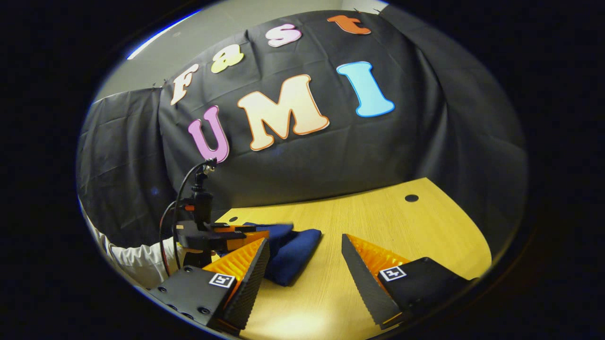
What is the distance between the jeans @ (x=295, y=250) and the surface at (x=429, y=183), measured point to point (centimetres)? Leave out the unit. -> 61.6
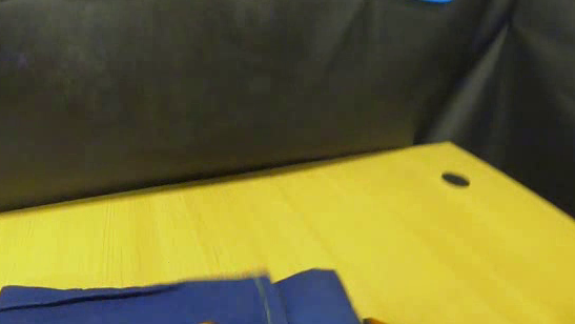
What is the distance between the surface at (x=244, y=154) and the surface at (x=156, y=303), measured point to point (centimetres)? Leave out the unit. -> 32.4
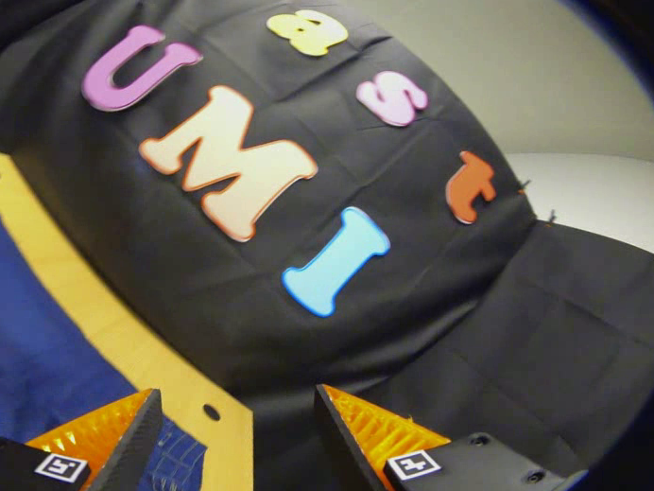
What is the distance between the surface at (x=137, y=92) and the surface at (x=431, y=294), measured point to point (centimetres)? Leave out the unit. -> 105.2
